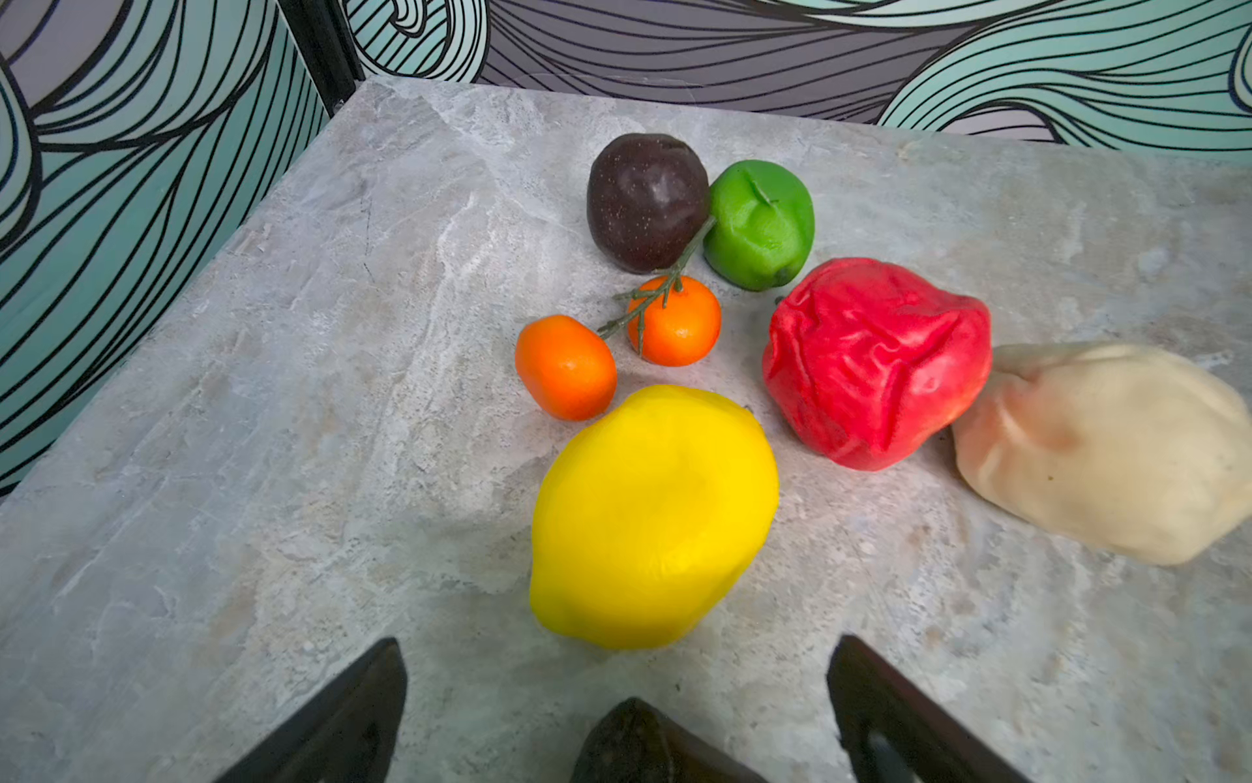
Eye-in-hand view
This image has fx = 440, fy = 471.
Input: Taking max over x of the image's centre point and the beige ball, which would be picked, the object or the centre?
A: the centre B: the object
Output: B: the object
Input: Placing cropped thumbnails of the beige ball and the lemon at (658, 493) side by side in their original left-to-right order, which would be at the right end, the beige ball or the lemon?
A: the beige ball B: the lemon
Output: A: the beige ball
